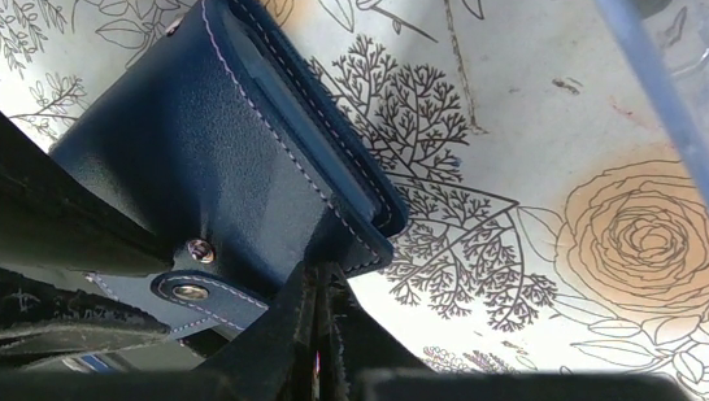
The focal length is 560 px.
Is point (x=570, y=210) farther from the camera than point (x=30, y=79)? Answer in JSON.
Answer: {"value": false}
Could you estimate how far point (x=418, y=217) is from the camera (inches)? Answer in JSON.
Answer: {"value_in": 5.6}
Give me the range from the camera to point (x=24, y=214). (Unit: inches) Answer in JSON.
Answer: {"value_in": 4.6}
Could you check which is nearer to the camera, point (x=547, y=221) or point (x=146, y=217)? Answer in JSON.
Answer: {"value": "point (x=547, y=221)"}
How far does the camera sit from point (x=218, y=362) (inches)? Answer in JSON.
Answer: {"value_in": 3.2}
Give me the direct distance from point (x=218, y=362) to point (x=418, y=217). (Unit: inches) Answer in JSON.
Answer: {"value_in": 2.9}
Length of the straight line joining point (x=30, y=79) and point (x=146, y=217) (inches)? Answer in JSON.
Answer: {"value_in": 2.6}
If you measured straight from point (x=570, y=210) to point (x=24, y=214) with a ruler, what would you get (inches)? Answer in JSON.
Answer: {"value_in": 4.7}
